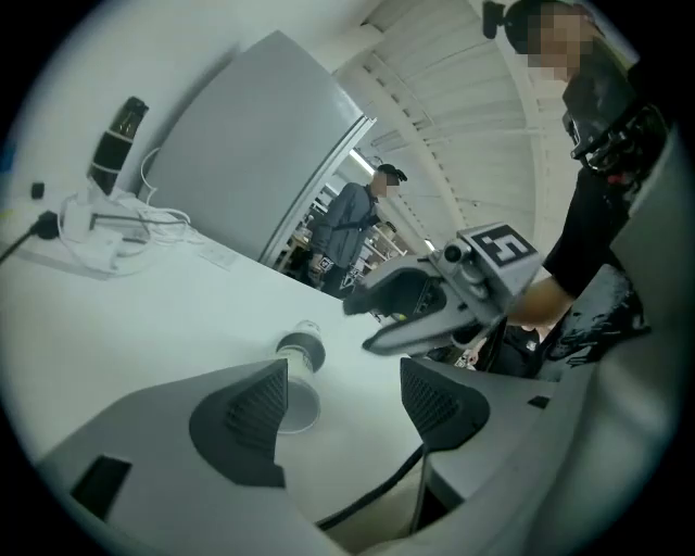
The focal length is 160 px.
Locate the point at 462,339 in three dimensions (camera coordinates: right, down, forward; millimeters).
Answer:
(98, 52, 118)

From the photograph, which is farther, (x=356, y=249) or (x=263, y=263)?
(x=356, y=249)

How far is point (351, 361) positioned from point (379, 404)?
0.384 feet

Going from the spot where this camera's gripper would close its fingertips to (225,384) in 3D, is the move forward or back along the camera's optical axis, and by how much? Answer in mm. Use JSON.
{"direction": "back", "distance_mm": 64}

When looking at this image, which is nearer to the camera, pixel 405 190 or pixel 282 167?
pixel 282 167

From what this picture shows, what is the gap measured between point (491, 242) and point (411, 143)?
7.913 ft

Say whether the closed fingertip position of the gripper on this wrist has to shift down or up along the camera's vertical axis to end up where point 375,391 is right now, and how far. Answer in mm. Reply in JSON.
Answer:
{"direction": "down", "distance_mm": 191}

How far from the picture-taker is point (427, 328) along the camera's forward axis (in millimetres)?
112

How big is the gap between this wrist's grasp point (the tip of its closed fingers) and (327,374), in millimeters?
218

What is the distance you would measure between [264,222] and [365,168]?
2.684m

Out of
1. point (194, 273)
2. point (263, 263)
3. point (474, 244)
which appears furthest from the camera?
point (263, 263)

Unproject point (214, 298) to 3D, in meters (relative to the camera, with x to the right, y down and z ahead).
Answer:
(-0.239, 0.036, 0.249)

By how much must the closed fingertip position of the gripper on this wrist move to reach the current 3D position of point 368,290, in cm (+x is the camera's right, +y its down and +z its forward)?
(1.3, -4.2, 4.4)

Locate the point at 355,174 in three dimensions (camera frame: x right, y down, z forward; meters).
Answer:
(0.183, -2.167, 3.075)

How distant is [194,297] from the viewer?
216mm

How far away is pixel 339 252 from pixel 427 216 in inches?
123.12

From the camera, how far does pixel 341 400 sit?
0.241 meters

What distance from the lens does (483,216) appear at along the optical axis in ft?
7.117

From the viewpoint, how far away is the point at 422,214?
134.77 inches

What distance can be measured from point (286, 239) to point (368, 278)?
526mm

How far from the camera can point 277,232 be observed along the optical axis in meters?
0.578

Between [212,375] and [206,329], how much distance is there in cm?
20.6

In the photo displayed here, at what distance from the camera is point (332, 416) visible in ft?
0.660

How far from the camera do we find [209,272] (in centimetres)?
29.2

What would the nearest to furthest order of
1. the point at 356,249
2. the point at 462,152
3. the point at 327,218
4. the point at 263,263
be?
the point at 263,263, the point at 327,218, the point at 356,249, the point at 462,152

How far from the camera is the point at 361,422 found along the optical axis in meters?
0.215
